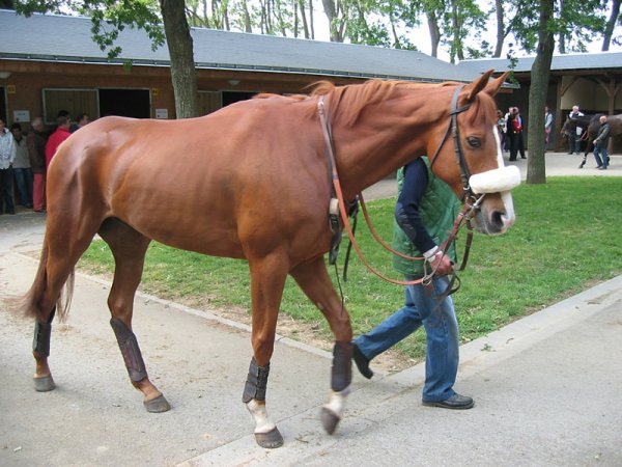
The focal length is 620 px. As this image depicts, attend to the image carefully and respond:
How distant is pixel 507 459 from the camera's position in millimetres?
3217

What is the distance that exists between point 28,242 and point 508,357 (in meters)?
7.46

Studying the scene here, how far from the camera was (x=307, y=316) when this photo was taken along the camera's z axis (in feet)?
18.3

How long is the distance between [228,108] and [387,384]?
2098 millimetres

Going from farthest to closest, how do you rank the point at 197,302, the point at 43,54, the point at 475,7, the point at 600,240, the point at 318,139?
1. the point at 475,7
2. the point at 43,54
3. the point at 600,240
4. the point at 197,302
5. the point at 318,139

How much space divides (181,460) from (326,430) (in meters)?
0.80

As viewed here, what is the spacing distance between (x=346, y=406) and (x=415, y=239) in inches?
48.0

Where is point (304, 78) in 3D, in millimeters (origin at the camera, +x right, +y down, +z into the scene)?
(-168, -3873, 15492)

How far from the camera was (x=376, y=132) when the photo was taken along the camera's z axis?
3.21 meters

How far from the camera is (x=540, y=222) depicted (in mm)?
9945

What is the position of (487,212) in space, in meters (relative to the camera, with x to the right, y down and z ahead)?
(0.84, -0.10, 2.96)

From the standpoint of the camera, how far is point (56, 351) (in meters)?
4.91

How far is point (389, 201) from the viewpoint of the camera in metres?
12.7

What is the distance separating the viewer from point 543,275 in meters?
6.86

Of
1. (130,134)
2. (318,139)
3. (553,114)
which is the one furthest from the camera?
(553,114)

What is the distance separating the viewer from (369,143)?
10.6ft

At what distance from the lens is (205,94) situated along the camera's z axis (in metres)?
15.8

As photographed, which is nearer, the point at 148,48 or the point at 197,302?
the point at 197,302

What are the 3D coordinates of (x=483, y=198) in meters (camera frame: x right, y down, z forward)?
(0.82, -0.17, 2.95)

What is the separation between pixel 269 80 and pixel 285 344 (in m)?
11.0

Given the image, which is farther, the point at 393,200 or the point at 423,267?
the point at 393,200

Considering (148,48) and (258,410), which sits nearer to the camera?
(258,410)

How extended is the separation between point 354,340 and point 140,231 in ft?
5.24
